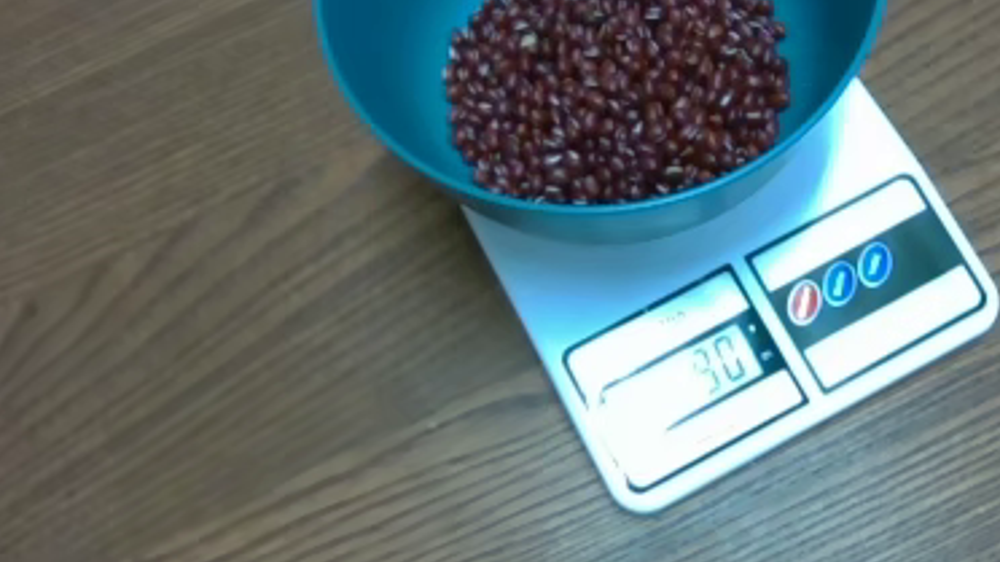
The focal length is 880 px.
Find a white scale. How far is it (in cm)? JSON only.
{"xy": [716, 334], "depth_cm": 30.3}
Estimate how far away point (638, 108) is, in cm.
29.6
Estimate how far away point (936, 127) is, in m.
0.340
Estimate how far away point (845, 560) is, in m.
0.297
